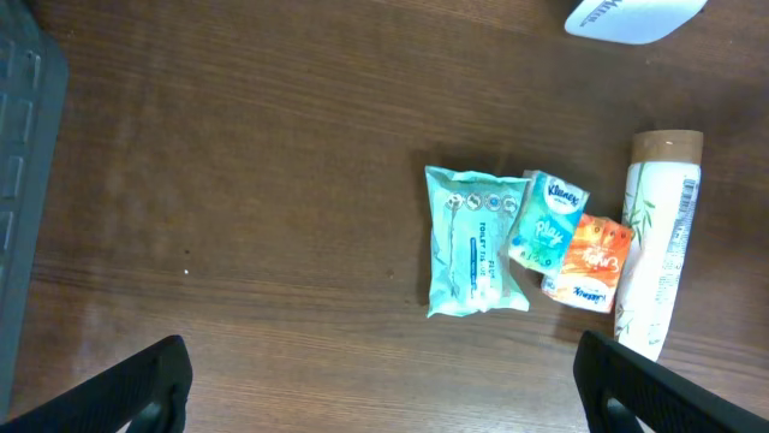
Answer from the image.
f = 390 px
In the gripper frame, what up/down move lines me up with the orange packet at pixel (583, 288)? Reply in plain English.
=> For the arm to point straight at the orange packet at pixel (583, 288), its up/down shift in gripper coordinates is 124 millimeters down.
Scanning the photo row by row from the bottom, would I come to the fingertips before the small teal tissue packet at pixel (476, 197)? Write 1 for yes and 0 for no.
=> 1.
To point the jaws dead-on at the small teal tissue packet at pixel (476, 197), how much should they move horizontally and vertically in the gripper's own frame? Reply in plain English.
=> Go 71 millimeters to the right and 48 millimeters down.
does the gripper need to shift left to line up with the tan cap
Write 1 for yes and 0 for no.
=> 0
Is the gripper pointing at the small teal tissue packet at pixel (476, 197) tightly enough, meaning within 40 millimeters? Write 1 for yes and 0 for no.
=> 0
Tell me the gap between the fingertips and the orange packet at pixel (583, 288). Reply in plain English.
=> Close to 284 millimeters.
